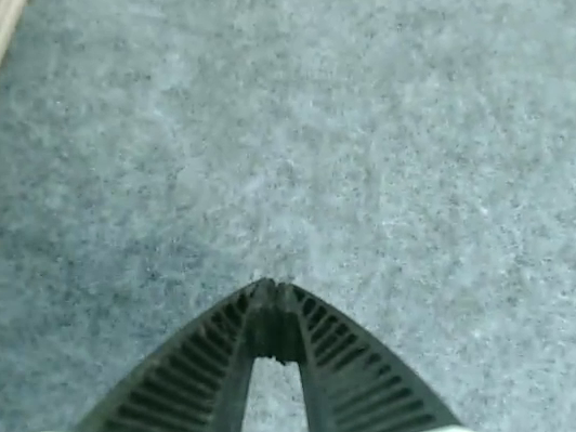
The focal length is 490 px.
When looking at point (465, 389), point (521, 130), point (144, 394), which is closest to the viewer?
point (144, 394)

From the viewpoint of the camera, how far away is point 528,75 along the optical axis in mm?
193

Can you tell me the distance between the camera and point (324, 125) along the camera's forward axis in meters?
0.180

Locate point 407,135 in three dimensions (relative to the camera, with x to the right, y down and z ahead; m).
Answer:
(0.045, -0.030, 0.182)

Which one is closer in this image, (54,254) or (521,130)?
(54,254)

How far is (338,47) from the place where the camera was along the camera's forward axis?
18.9cm

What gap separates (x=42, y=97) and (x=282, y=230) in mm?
96

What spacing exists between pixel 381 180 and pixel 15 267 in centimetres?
12.5

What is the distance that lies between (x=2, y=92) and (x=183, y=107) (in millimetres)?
62

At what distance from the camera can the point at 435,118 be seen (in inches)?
7.26

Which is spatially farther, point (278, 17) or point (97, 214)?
point (278, 17)

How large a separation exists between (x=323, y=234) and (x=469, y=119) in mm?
74

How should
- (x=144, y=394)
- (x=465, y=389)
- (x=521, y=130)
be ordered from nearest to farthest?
(x=144, y=394)
(x=465, y=389)
(x=521, y=130)

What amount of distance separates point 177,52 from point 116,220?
0.067 m

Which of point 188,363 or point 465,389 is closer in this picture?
point 188,363

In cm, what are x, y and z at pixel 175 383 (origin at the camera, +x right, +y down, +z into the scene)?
(-2.1, 3.1, 9.2)

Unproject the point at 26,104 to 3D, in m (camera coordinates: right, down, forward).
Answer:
(-0.091, -0.039, 0.175)

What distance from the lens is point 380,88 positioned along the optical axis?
18.6cm

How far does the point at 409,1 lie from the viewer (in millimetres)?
198

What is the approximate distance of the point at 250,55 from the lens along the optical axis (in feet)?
0.609

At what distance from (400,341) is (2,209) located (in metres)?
0.137

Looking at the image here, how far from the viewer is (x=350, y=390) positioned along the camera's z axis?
9.0 centimetres

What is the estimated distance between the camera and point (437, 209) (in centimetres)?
17.5
